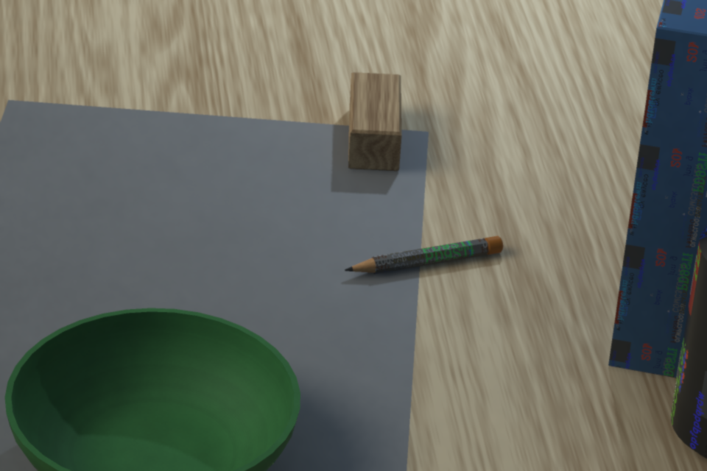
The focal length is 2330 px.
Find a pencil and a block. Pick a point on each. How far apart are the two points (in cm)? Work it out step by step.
Pencil: pixel (429, 255), depth ≈ 124.5 cm
Block: pixel (375, 121), depth ≈ 131.9 cm
Gap across the image ≈ 8.0 cm
Depth gap = 131.9 − 124.5 = 7.4 cm
Total distance = √(gap across the image² + depth gap²) = √(8.0² + 7.4²) = 10.9 cm
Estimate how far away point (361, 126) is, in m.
1.314
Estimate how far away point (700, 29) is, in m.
1.073
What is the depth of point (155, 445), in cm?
110.7
